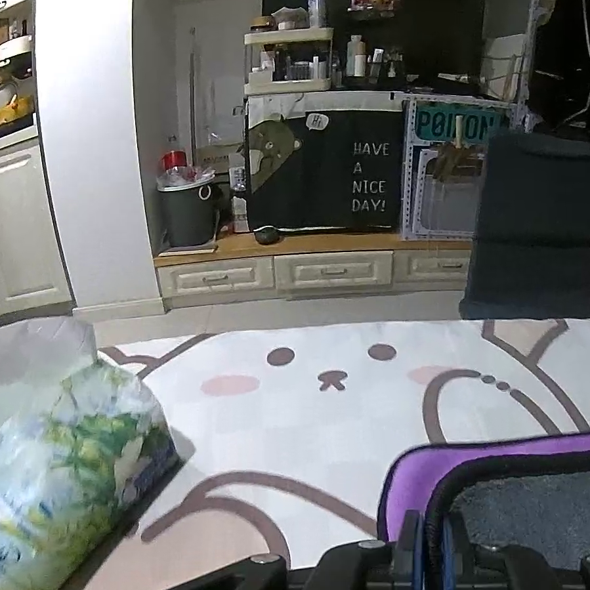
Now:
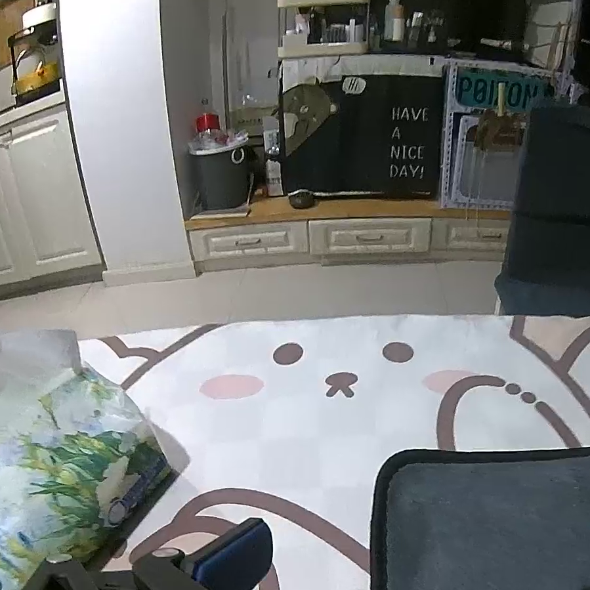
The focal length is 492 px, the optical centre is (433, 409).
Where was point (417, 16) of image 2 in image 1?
[378, 52]
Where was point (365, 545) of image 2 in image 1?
[366, 512]
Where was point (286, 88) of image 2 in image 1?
[252, 125]
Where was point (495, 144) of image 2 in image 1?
[454, 176]
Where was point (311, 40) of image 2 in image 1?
[276, 77]
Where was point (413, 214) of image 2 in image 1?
[375, 247]
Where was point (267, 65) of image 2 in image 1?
[232, 102]
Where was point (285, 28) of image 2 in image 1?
[251, 65]
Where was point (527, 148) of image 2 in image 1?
[486, 176]
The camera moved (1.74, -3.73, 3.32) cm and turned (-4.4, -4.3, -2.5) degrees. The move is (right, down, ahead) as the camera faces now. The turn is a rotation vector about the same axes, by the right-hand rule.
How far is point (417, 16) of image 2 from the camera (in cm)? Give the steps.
Match in image 1: (378, 52)
Lens distortion: too large to triangulate
Depth ≈ 131.4 cm
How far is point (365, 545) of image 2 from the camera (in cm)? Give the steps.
Match in image 1: (366, 512)
Lens distortion: small
With the camera's turn undone = (366, 512) rotated by (4.4, 4.3, 2.5) degrees = (400, 470)
Shift in y = 470 - 545 = -75 px
Pixels from centre = 470 - 409 = 61 px
Depth = (focal length · move down - pixels from centre · move ahead) / shift = (492 · (-3.73) - 61 · 3.32) / (-75) = (-1835.16 - 202.52) / (-75) = -2037.68 / (-75) = 27.2 cm
